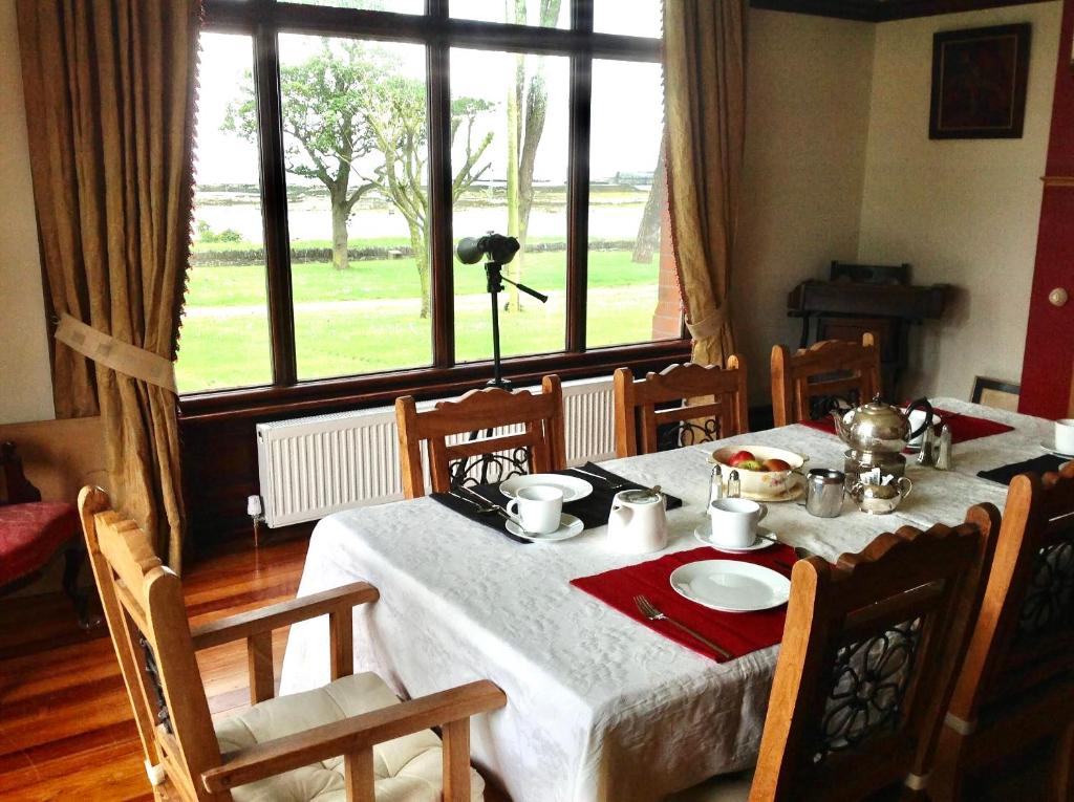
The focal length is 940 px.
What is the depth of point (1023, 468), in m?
2.37
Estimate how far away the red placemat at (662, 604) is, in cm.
159.8
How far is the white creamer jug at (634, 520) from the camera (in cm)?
183.5
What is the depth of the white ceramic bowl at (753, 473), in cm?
211.3
